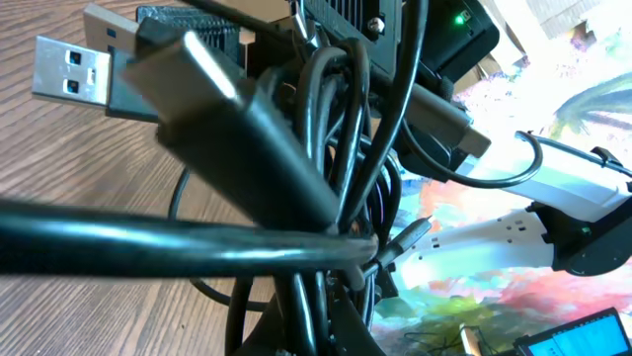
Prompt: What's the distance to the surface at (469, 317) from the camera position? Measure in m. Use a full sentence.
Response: Looking through the camera, the surface at (469, 317) is about 1.33 metres away.

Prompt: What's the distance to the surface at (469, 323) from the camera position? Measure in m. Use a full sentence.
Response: Looking through the camera, the surface at (469, 323) is about 1.35 metres away.

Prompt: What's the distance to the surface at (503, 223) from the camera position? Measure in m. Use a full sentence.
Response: Looking through the camera, the surface at (503, 223) is about 0.41 metres away.

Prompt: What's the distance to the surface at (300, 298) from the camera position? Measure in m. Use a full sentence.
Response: Looking through the camera, the surface at (300, 298) is about 0.07 metres away.

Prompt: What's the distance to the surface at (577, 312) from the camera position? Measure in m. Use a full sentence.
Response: Looking through the camera, the surface at (577, 312) is about 1.23 metres away.

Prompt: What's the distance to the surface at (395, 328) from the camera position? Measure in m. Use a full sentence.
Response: Looking through the camera, the surface at (395, 328) is about 1.42 metres away.

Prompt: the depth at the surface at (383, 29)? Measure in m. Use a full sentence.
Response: In camera coordinates, the surface at (383, 29) has a depth of 0.16 metres.

